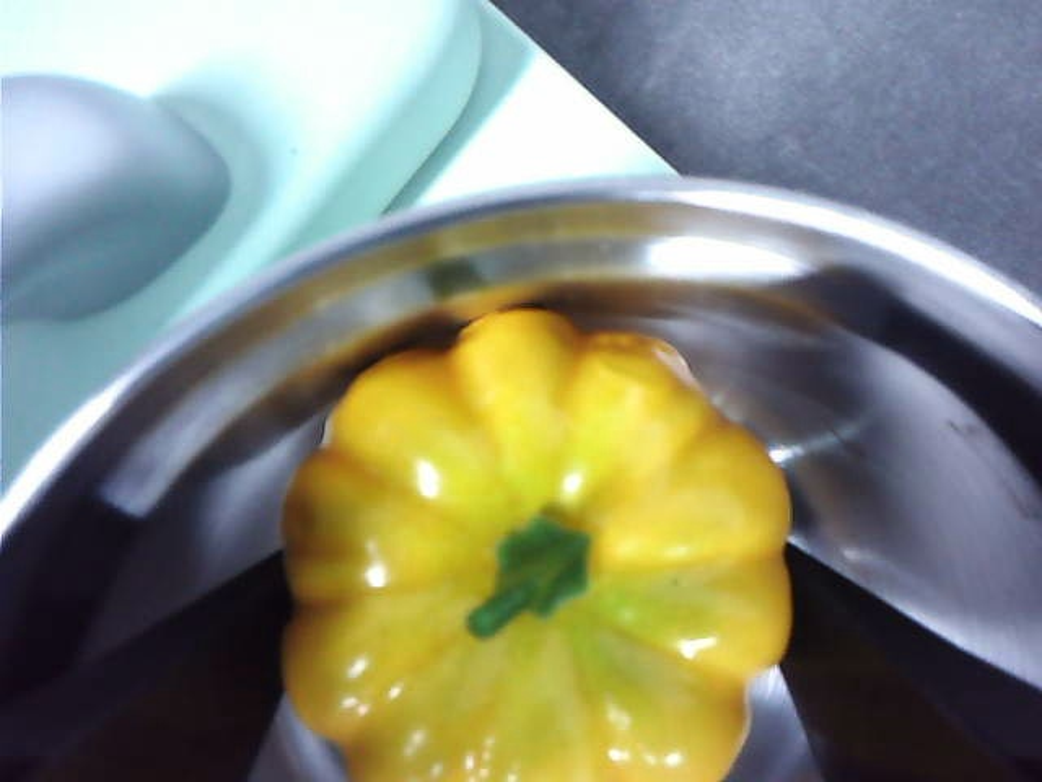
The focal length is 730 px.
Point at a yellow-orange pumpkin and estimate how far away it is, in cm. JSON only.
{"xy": [536, 553], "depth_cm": 8.9}
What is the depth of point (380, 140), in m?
0.125
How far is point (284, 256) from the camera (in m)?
0.124
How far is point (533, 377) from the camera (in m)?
0.096
